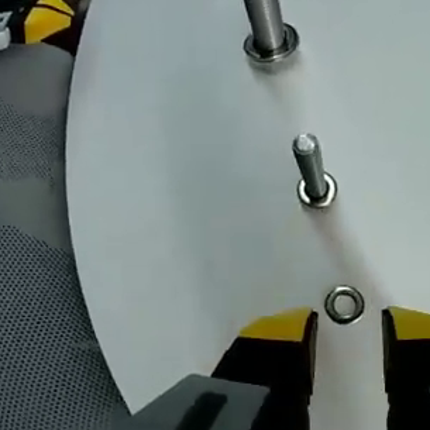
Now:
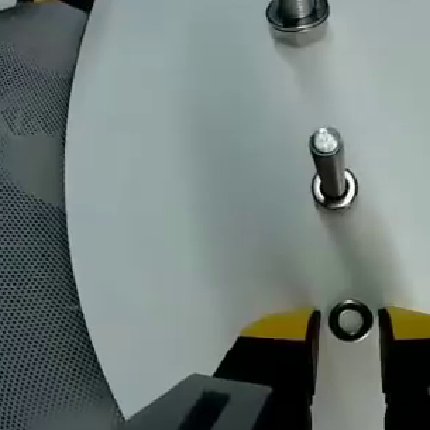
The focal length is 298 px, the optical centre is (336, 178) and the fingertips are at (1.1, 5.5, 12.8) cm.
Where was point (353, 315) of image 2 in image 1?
[347, 300]
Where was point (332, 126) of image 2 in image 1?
[310, 133]
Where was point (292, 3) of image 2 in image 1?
[265, 36]
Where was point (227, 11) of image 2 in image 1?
[204, 43]
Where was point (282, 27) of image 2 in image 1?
[259, 58]
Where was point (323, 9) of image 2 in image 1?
[293, 40]
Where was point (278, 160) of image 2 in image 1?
[264, 171]
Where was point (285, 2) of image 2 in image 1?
[259, 36]
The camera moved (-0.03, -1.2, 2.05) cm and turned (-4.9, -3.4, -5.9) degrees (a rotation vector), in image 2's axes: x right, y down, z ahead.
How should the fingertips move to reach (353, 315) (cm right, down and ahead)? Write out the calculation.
In image 1: (347, 300)
Lens distortion: too large to triangulate
Depth ≈ 12.2 cm
Right of the camera ≈ 0.8 cm
Down from the camera ≈ 6.1 cm
Offset = (right, down, depth) - fingertips = (0.8, 6.1, 12.2) - (1.1, 5.5, 12.8) = (-0.3, 0.6, -0.6) cm
Would closing now pinch that exact spot? yes
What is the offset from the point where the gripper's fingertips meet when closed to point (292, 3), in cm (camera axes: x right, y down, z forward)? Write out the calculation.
In image 1: (265, 36)
Lens distortion: too large to triangulate
Depth ≈ 13.8 cm
Right of the camera ≈ -2.3 cm
Down from the camera ≈ -9.3 cm
Offset = (right, down, depth) - fingertips = (-2.3, -9.3, 13.8) - (1.1, 5.5, 12.8) = (-3.4, -14.8, 1.0) cm
Would closing now pinch that exact spot? no
